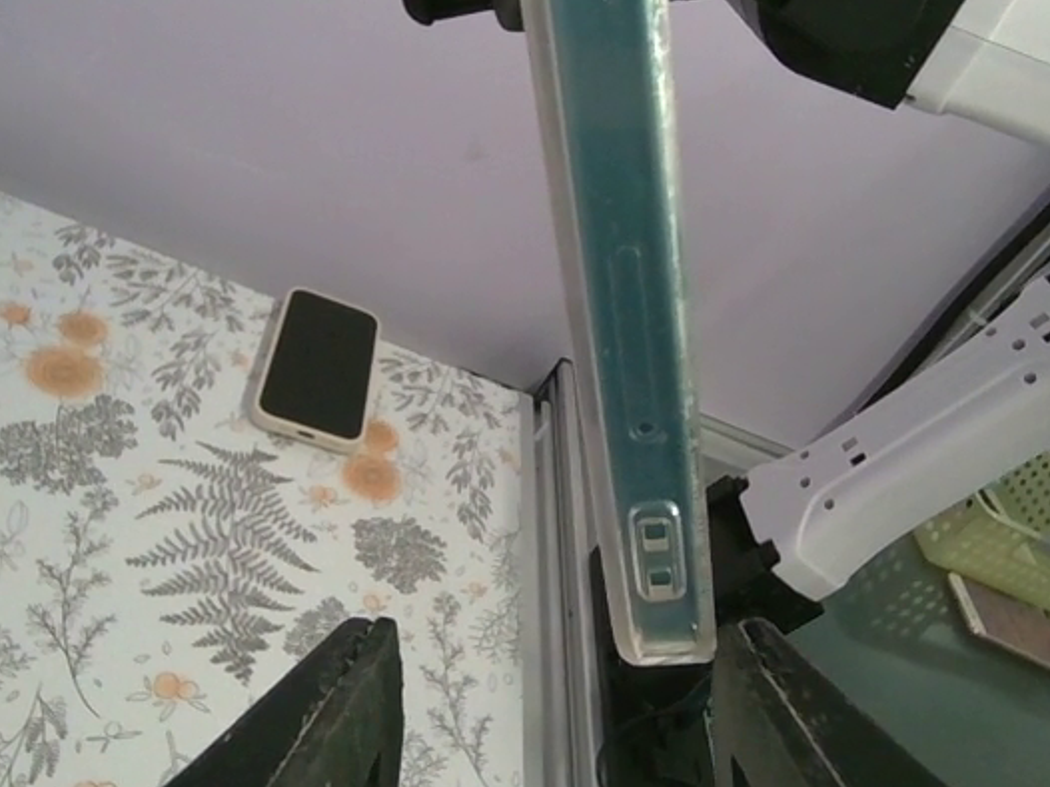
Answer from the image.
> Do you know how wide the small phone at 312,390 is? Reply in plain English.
8.1 cm or so.
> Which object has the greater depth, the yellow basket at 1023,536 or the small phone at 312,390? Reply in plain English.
Farther: the yellow basket
